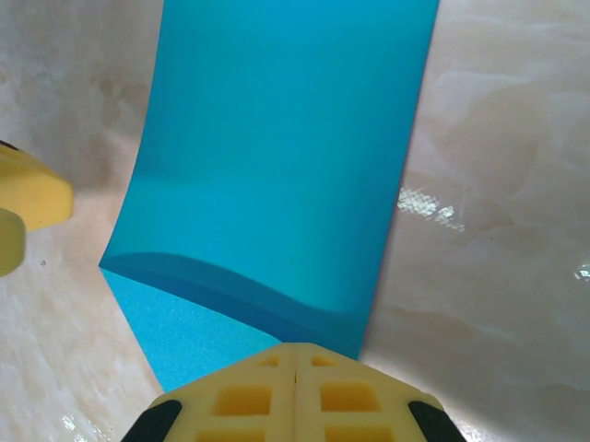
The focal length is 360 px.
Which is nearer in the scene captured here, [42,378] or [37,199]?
[37,199]

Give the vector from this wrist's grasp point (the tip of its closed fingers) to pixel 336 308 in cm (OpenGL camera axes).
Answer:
(1.2, 1.0, -1.8)

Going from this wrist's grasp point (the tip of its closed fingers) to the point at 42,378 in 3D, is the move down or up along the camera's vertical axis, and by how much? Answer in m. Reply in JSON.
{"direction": "down", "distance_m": 0.050}

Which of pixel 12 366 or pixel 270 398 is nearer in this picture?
pixel 270 398

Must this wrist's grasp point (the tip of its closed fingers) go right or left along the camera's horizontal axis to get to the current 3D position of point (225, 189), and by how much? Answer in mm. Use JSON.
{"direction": "left", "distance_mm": 26}

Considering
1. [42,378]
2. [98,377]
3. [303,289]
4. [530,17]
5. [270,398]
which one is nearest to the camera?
[270,398]

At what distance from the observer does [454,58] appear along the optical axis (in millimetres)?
96

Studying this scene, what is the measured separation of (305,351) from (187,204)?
0.080m

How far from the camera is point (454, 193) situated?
9.7 cm

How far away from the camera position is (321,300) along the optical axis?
113 mm

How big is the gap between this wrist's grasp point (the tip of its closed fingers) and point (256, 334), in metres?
0.034

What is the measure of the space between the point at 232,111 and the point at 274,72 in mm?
20

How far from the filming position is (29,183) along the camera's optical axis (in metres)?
0.129

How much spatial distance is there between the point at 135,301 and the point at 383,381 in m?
0.124

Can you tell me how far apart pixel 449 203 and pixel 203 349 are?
0.102 meters

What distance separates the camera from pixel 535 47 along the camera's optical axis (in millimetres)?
88

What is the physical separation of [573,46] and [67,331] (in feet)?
0.753

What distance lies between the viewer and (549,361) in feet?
0.292

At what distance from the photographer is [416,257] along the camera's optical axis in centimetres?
10.3

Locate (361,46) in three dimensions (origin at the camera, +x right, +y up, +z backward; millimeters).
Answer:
(19, 52, -105)

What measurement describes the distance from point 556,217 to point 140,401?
0.564 feet

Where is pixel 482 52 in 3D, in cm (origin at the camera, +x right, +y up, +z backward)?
(4.8, 4.4, -9.3)

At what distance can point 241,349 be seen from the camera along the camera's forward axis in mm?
128

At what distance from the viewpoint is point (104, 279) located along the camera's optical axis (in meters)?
0.168

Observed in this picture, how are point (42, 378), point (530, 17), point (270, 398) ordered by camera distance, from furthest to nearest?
1. point (42, 378)
2. point (530, 17)
3. point (270, 398)

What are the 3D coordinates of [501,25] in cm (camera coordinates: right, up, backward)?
(5.2, 5.0, -9.0)
